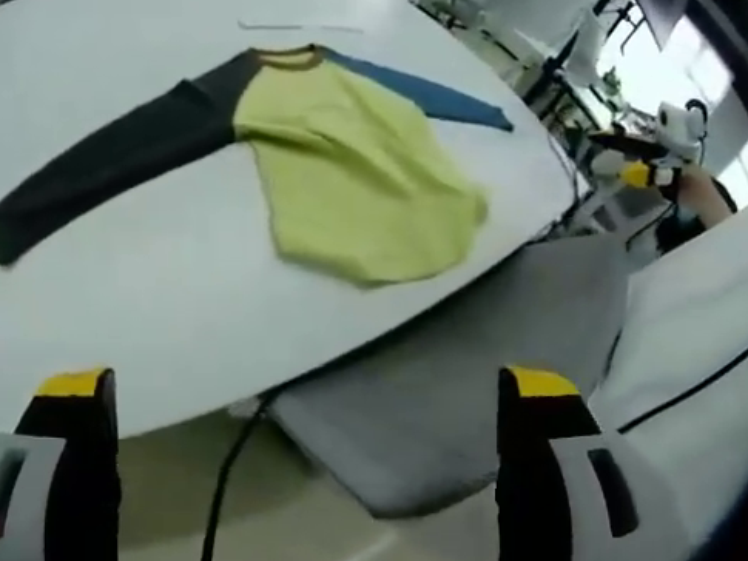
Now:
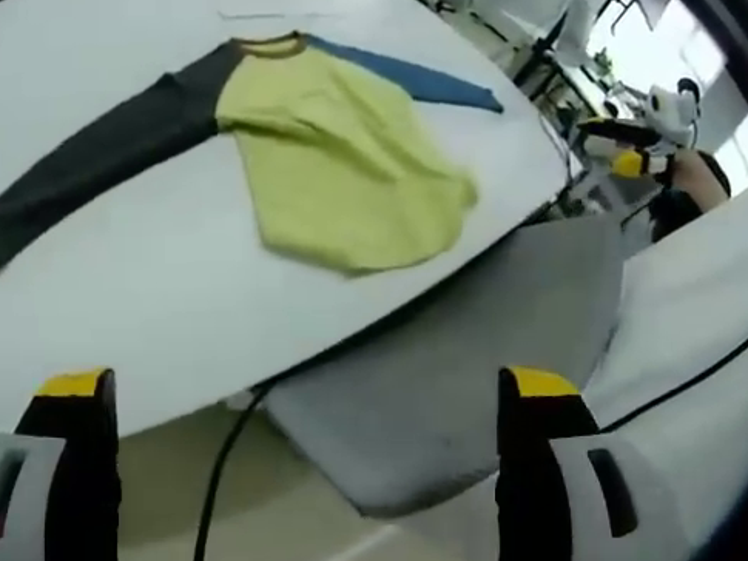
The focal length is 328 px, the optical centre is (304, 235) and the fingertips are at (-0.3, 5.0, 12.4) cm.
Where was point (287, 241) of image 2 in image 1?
[301, 251]
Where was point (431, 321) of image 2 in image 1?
[440, 334]
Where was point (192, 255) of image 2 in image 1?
[205, 260]
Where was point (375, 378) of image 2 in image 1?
[384, 388]
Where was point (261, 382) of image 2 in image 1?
[267, 390]
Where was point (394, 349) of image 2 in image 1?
[403, 360]
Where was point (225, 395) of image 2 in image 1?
[230, 401]
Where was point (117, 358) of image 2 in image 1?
[121, 360]
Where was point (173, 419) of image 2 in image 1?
[176, 424]
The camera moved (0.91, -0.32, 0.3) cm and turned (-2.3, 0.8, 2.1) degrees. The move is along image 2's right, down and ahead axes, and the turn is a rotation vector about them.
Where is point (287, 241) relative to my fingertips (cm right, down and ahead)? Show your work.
Match in image 1: (301, 251)
Lens distortion: small
With the camera's turn undone = (301, 251) rotated by (2.3, -0.8, -2.1) degrees = (297, 238)
Parallax in x = 297 - 287 = 10 px
Pixels from centre = 297 - 304 = -7 px
Depth = (focal length · move right - pixels from centre · move ahead) / parallax = (328 · 0.91 - (-7) · 0.3) / 10 = (298.48 - (-2.1)) / 10 = 300.58 / 10 = 30.1 cm
Right of the camera = (x - centre x) · depth / focal length = (287 - 304) · 30.1 / 328 = -1.6 cm
Down from the camera = (y - centre y) · depth / focal length = (241 - 235) · 30.1 / 328 = 0.6 cm
From the fingertips = (right, down, depth) - fingertips = (-1.6, 0.6, 30.1) - (-0.3, 5.0, 12.4) = (-1.3, -4.4, 17.7) cm
Would the fingertips close on that exact spot? no
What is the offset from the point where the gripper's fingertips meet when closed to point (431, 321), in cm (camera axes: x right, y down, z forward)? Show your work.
Match in image 1: (440, 334)
Lens distortion: too large to triangulate
Estimated depth ≈ 32.7 cm
Right of the camera ≈ 13.7 cm
Down from the camera ≈ 9.3 cm
From the fingertips = (right, down, depth) - fingertips = (13.7, 9.3, 32.7) - (-0.3, 5.0, 12.4) = (14.0, 4.3, 20.3) cm
Would the fingertips close on that exact spot? no
